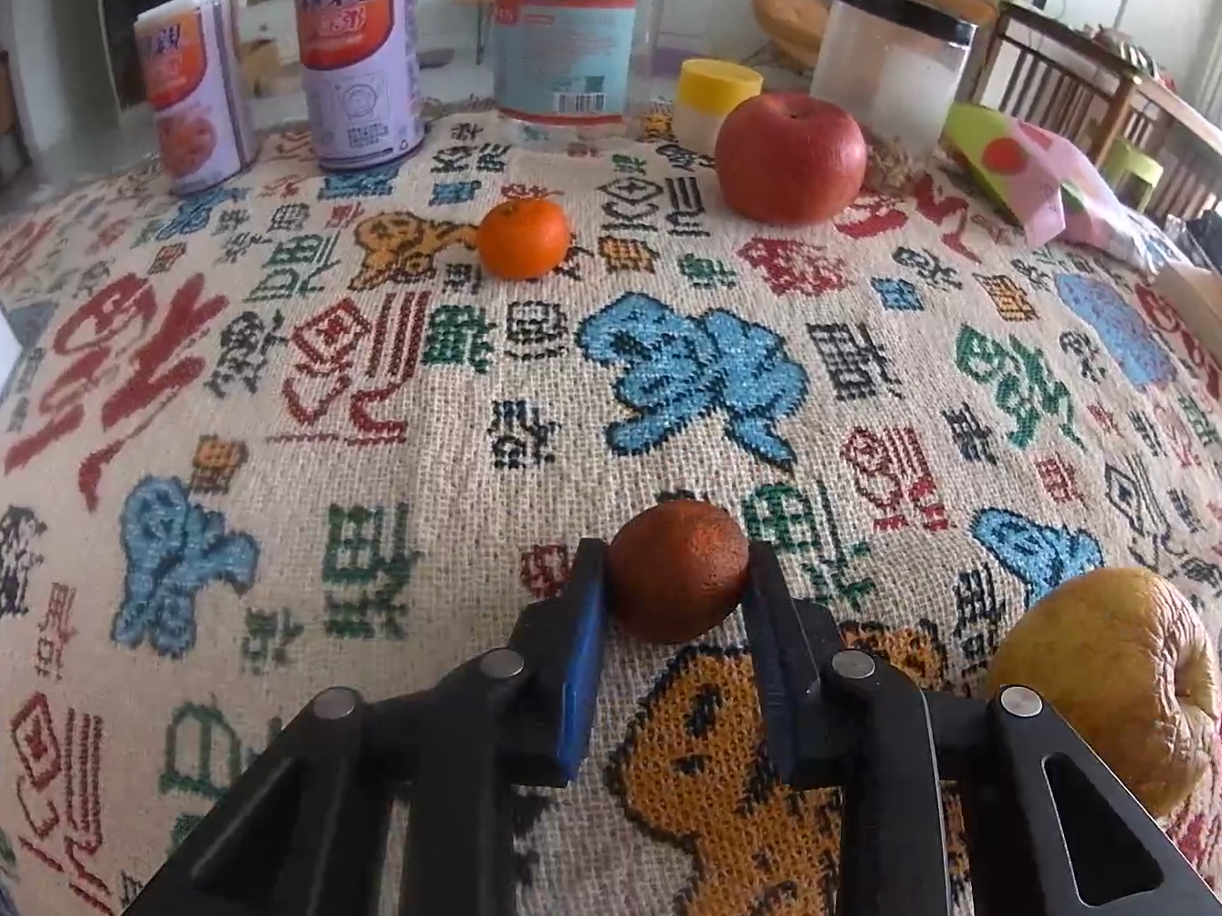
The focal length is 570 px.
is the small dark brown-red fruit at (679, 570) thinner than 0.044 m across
yes
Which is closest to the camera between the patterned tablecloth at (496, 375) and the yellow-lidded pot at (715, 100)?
patterned tablecloth
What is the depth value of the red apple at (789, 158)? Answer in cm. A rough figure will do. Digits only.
22
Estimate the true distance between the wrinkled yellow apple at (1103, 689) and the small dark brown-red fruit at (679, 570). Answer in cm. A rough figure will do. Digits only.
9
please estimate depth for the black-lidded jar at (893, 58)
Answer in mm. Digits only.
246
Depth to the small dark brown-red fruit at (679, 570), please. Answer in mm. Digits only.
104
